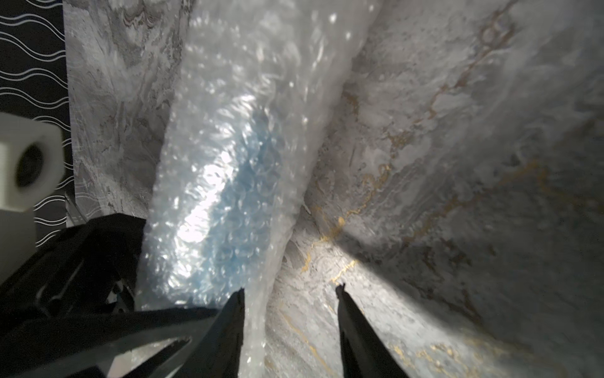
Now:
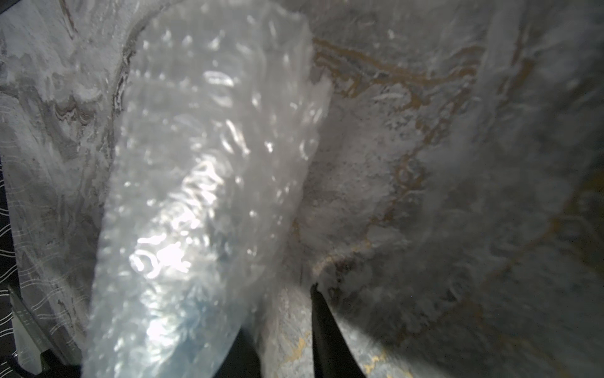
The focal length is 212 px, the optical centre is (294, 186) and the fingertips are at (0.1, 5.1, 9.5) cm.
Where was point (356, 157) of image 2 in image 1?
[437, 22]
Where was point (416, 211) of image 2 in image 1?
[494, 73]
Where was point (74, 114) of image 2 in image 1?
[142, 18]
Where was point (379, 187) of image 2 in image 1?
[457, 52]
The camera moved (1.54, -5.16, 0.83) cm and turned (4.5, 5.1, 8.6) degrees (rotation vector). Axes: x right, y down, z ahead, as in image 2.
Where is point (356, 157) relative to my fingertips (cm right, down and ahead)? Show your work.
In image 1: (437, 22)
Lens distortion: small
With the camera's turn undone = (437, 22) rotated by (-4.5, -5.1, -8.6) degrees = (382, 38)
Shift in y = 38 - 157 = -119 px
Pixels from centre = 38 - 186 = -148 px
Depth = (focal length · move down - pixels from centre · move ahead) / shift = (212 · (-5.16) - (-148) · 0.83) / (-119) = (-1093.92 - (-122.84)) / (-119) = -971.08 / (-119) = 8.2 cm
Right of the camera = (x - centre x) · depth / focal length = (356 - 294) · 8.2 / 212 = 2.4 cm
Down from the camera = (y - centre y) · depth / focal length = (157 - 186) · 8.2 / 212 = -1.1 cm
Offset = (right, down, depth) - fingertips = (2.4, -1.1, 8.2) - (0.1, 5.1, 9.5) = (2.3, -6.2, -1.3) cm
Would the fingertips close on that exact spot? no
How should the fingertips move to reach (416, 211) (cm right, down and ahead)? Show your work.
In image 1: (494, 73)
Lens distortion: small
With the camera's turn undone = (494, 73) rotated by (-4.5, -5.1, -8.6) degrees = (439, 77)
Shift in y = 77 - 211 = -134 px
Pixels from centre = 77 - 186 = -109 px
Depth = (focal length · move down - pixels from centre · move ahead) / shift = (212 · (-5.16) - (-109) · 0.83) / (-134) = (-1093.92 - (-90.47)) / (-134) = -1003.45 / (-134) = 7.5 cm
Right of the camera = (x - centre x) · depth / focal length = (416 - 294) · 7.5 / 212 = 4.3 cm
Down from the camera = (y - centre y) · depth / focal length = (211 - 186) · 7.5 / 212 = 0.9 cm
Offset = (right, down, depth) - fingertips = (4.3, 0.9, 7.5) - (0.1, 5.1, 9.5) = (4.2, -4.2, -2.0) cm
Would the fingertips close on that exact spot? no
